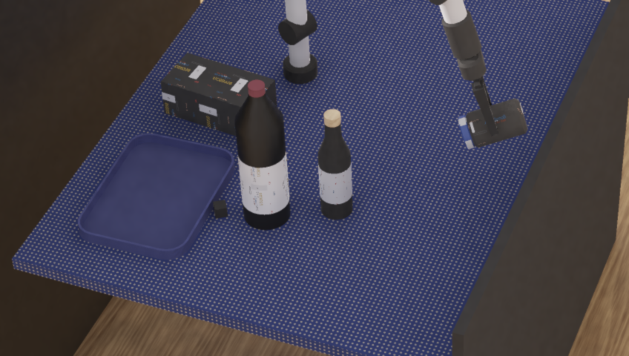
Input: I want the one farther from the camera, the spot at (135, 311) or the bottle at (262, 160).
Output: The more distant is the spot at (135, 311).
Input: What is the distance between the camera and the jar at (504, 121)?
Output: The camera is 3.31 meters from the jar at (504, 121).
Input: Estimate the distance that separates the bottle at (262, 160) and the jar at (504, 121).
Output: Just about 0.44 meters.
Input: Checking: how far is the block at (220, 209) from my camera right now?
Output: Around 3.42 meters.
